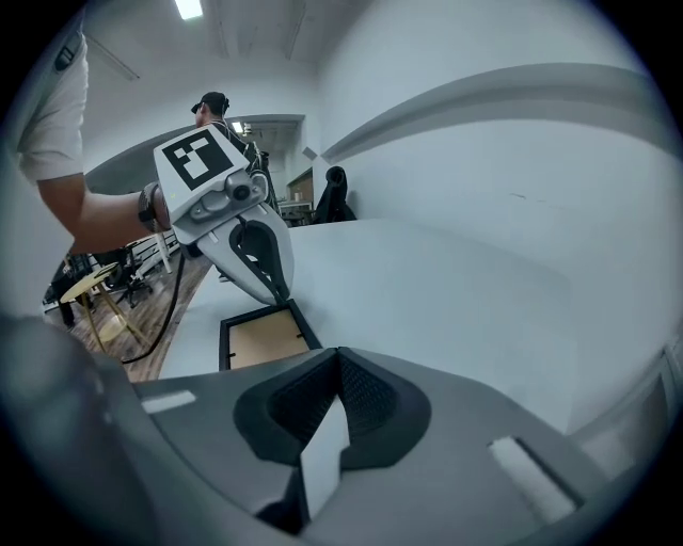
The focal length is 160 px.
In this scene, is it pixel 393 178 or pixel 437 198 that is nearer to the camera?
pixel 437 198

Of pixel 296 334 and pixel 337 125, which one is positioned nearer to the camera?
pixel 296 334

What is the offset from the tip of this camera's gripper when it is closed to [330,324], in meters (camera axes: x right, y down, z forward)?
(-0.008, 0.033, 0.139)

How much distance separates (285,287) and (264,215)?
8.8 cm

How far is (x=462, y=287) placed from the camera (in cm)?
32.9

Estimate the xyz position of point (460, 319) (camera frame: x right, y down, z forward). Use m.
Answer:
(0.214, 0.088, 0.239)

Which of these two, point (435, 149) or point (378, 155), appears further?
point (378, 155)

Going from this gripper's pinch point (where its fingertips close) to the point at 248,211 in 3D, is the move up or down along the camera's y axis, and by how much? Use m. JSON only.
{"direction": "up", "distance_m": 0.119}

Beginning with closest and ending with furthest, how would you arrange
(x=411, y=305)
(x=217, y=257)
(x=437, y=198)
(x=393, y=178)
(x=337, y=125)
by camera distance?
(x=217, y=257) < (x=411, y=305) < (x=437, y=198) < (x=393, y=178) < (x=337, y=125)

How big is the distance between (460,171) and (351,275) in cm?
85.9

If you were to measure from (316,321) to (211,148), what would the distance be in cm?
26.7

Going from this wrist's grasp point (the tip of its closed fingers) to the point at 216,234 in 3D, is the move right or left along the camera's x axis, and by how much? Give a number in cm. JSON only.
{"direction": "left", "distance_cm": 11.3}

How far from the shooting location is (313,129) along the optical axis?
1.903 metres

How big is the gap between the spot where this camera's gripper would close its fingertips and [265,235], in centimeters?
14.7

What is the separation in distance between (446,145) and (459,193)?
29.6 cm

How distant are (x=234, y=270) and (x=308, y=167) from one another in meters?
3.901

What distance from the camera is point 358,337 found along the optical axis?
22.3 cm

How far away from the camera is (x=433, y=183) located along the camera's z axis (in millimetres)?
832

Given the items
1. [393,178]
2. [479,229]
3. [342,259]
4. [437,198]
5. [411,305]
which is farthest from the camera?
[393,178]

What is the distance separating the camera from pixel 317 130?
1.918 m

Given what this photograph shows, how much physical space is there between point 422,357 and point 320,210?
1.634 metres

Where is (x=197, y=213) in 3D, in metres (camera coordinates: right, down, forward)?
(-0.133, -0.053, 0.117)

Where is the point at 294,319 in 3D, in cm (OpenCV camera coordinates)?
(-7.4, 8.0, 24.8)

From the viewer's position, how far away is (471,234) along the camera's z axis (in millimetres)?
690

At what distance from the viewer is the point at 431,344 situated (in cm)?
20.1

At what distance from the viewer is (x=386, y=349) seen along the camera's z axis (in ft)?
0.663

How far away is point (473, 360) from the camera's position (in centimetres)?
16.6
